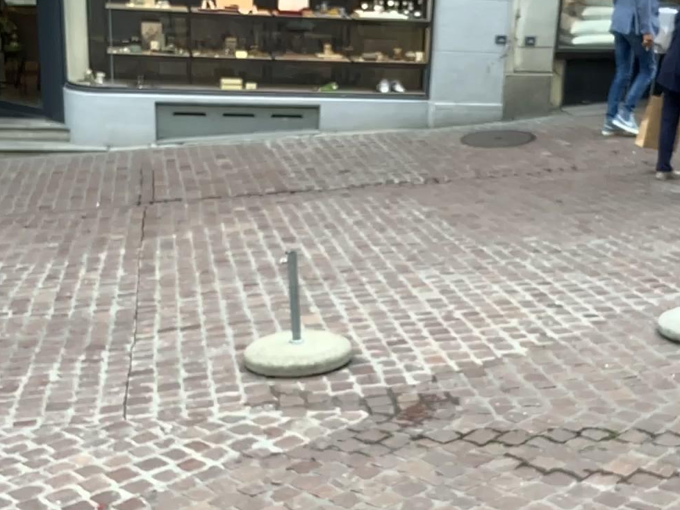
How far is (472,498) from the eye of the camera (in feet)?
11.2

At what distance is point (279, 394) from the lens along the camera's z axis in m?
4.42

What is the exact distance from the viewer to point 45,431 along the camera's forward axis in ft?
13.7

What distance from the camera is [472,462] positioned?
3676 mm

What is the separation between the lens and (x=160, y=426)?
415 centimetres
